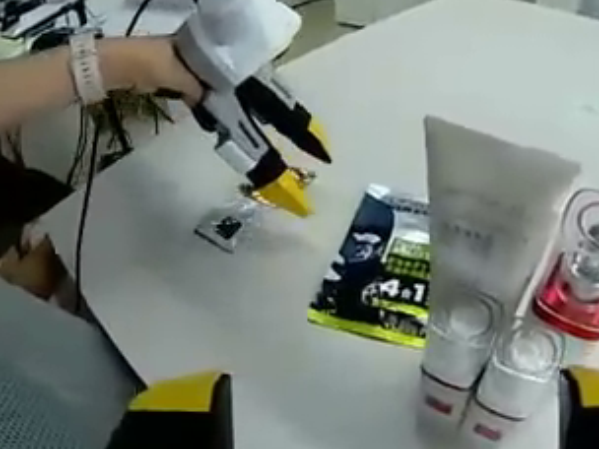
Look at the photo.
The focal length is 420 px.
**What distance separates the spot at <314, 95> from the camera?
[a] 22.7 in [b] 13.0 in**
a

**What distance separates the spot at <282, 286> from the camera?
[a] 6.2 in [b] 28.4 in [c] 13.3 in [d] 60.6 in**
c

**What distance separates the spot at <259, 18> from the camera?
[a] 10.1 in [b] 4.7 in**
a

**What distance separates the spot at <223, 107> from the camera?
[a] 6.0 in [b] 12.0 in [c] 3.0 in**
b

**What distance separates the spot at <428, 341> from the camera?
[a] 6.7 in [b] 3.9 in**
a

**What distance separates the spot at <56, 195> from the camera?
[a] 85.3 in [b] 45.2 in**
b

